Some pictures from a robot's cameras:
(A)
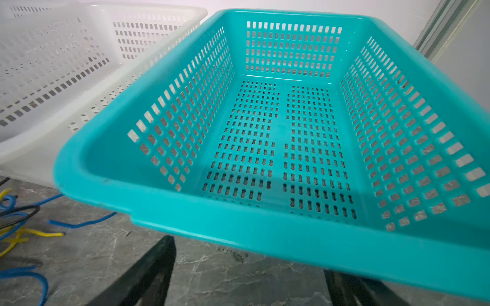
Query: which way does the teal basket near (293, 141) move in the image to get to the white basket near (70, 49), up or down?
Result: Up
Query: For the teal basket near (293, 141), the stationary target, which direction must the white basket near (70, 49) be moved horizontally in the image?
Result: Right
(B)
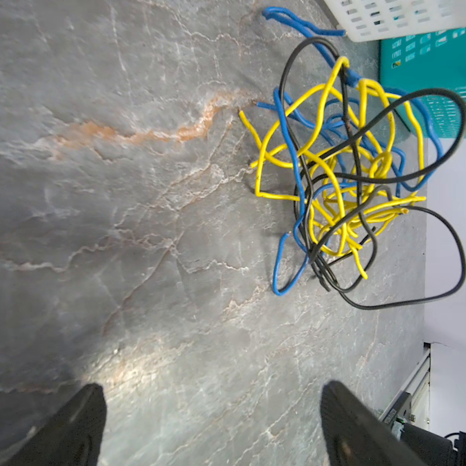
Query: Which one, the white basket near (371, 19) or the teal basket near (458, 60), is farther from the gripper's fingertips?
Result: The teal basket
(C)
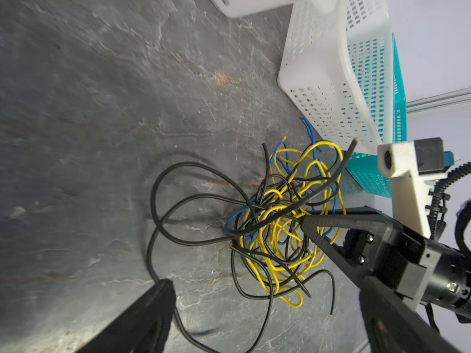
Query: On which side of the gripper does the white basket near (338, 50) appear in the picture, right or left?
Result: Right
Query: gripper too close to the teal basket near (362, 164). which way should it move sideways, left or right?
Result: Left
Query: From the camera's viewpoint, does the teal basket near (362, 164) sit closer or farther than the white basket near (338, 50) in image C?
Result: Farther
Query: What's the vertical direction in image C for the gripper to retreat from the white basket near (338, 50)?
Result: Down
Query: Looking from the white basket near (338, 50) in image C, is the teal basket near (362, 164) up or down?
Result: Down
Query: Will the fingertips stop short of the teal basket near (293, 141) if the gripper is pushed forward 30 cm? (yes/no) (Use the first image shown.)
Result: No
